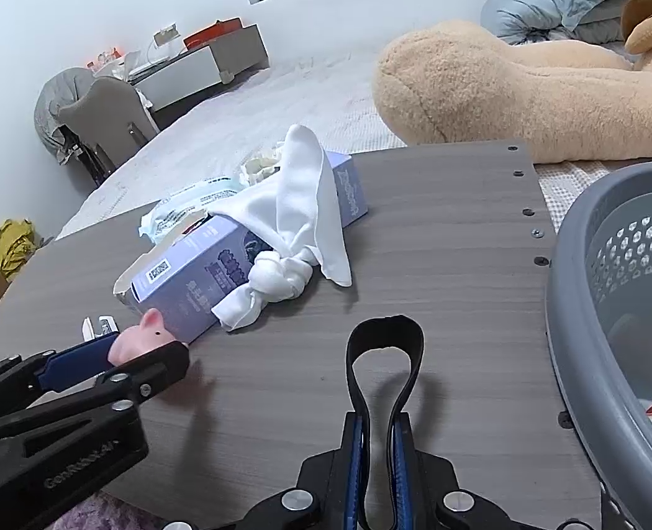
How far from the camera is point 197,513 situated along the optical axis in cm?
13.1

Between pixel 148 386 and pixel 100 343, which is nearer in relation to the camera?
pixel 148 386

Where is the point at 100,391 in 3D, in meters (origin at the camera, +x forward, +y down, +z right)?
(0.112, 0.039, -0.081)

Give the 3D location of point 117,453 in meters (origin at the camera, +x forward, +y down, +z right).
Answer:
(0.093, 0.052, -0.065)

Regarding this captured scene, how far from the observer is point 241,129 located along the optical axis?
0.924m

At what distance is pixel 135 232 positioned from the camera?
1.275 ft

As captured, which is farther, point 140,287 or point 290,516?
point 140,287

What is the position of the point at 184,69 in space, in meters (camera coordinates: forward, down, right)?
(1.432, -0.869, -0.628)

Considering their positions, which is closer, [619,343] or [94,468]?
[94,468]

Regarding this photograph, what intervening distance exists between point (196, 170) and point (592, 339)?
811mm

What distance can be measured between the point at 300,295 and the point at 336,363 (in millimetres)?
55

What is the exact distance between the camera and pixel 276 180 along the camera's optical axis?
216 mm

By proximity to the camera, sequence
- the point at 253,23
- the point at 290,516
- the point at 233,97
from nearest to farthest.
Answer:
1. the point at 290,516
2. the point at 233,97
3. the point at 253,23

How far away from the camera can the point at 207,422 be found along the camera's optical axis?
0.546 ft

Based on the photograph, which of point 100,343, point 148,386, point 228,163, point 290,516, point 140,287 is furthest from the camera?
point 228,163

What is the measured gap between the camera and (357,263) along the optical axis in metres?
0.219

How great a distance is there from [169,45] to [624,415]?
2.306 metres

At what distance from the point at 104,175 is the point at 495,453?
6.545ft

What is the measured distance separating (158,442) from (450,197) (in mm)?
229

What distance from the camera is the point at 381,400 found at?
14.7cm

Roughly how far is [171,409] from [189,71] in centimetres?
164.3

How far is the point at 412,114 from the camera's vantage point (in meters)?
0.393

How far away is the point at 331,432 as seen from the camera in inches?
5.63
